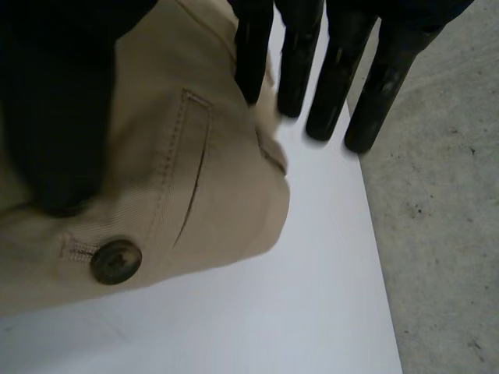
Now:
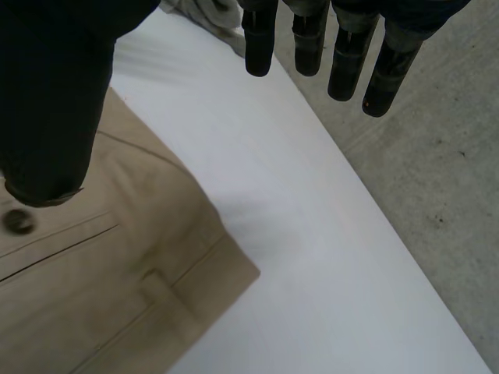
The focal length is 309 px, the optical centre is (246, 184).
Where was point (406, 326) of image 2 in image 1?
[349, 294]
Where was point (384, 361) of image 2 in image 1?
[320, 317]
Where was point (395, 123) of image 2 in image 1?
[418, 97]
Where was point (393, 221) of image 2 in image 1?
[370, 197]
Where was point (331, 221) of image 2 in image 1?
[317, 163]
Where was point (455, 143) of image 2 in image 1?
[470, 138]
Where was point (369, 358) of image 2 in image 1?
[307, 307]
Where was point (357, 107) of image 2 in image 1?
hidden
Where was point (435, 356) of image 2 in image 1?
[363, 332]
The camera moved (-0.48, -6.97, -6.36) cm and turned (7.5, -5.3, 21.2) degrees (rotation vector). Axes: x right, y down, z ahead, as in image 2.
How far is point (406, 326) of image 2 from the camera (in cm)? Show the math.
Same point in image 1: (349, 294)
Lens distortion: small
With the camera's turn undone = (349, 294) rotated by (-7.5, 5.3, -21.2) degrees = (432, 291)
Shift in y = 291 − 326 = -35 px
Pixels from centre = 291 − 184 = 107 px
Depth = (focal length × move down − pixels from centre × move ahead) ÷ shift = (309 × (-6.97) − 107 × (-6.36)) ÷ (-35) = (-2153.73 − (-680.52)) ÷ (-35) = -1473.21 ÷ (-35) = 42.1 cm
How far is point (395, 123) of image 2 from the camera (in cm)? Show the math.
Same point in image 1: (418, 97)
Lens distortion: small
With the camera's turn undone = (418, 97) rotated by (-7.5, 5.3, -21.2) degrees = (412, 74)
Shift in y = 74 − 123 = -49 px
Pixels from centre = 74 − 184 = -110 px
Depth = (focal length × move down − pixels from centre × move ahead) ÷ shift = (309 × (-6.97) − (-110) × (-6.36)) ÷ (-49) = (-2153.73 − 699.6) ÷ (-49) = -2853.33 ÷ (-49) = 58.2 cm
